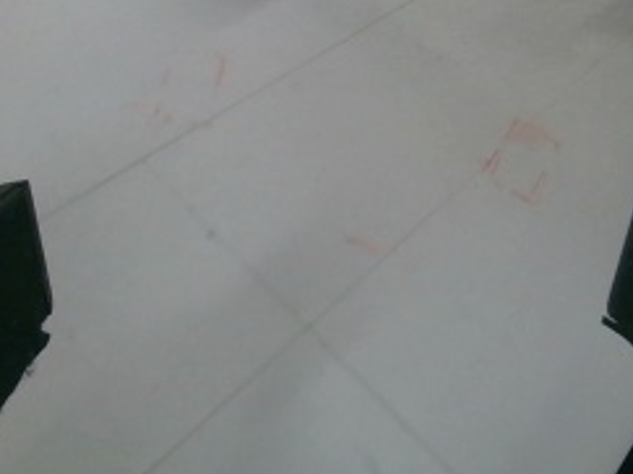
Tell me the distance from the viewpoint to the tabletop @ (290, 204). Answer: 22.2 cm
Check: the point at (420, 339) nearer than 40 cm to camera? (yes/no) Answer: yes
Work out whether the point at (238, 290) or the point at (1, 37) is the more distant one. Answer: the point at (1, 37)
